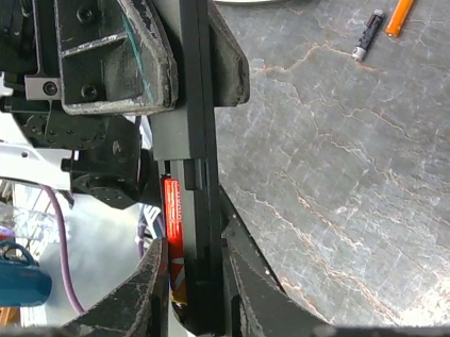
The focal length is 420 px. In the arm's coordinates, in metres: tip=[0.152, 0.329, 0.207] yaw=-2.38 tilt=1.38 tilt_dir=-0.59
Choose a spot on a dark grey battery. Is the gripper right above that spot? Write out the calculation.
Dark grey battery: at (376, 20)
Going straight down, the gripper lands at: (430, 297)
Offset right in the picture ≈ 0.010 m, ignoring height (the point only appears left of the landing spot because of the viewpoint)
Offset up in the picture ≈ 0.224 m
Picture right, in the arm's axes = (cos(yaw), sin(yaw)) = (cos(-2.38), sin(-2.38)) = (-0.724, -0.690)
Picture up, in the arm's axes = (-sin(yaw), cos(yaw)) = (0.690, -0.724)
Move = offset right * picture right + offset up * picture up = 0.010 * (-0.724, -0.690) + 0.224 * (0.690, -0.724) = (0.147, -0.169) m
Target = tip + move = (0.152, 0.329) + (0.147, -0.169) = (0.299, 0.160) m
Distance to move = sqrt(0.147^2 + (-0.169)^2) = 0.224 m
Lined up (within 0.02 m)? 0.224 >= 0.02, so no
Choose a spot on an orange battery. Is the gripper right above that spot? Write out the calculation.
Orange battery: at (399, 15)
Going straight down, the gripper lands at: (430, 297)
Offset right in the picture ≈ 0.029 m, ignoring height (the point only appears left of the landing spot because of the viewpoint)
Offset up in the picture ≈ 0.213 m
Picture right, in the arm's axes = (cos(yaw), sin(yaw)) = (cos(-2.38), sin(-2.38)) = (-0.724, -0.690)
Picture up, in the arm's axes = (-sin(yaw), cos(yaw)) = (0.690, -0.724)
Move = offset right * picture right + offset up * picture up = 0.029 * (-0.724, -0.690) + 0.213 * (0.690, -0.724) = (0.126, -0.174) m
Target = tip + move = (0.152, 0.329) + (0.126, -0.174) = (0.278, 0.155) m
Distance to move = sqrt(0.126^2 + (-0.174)^2) = 0.215 m
Lined up (within 0.02 m)? 0.215 >= 0.02, so no
